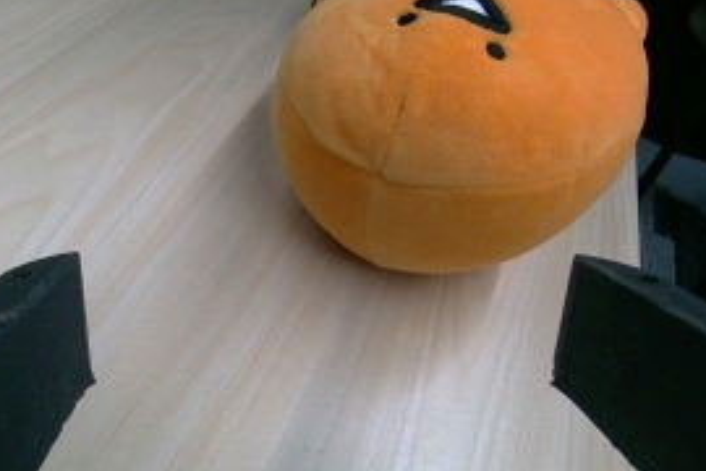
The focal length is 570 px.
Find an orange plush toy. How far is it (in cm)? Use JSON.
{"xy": [461, 82], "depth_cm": 15.3}
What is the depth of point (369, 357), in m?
0.199
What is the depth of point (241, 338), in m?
0.194
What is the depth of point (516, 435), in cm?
19.1
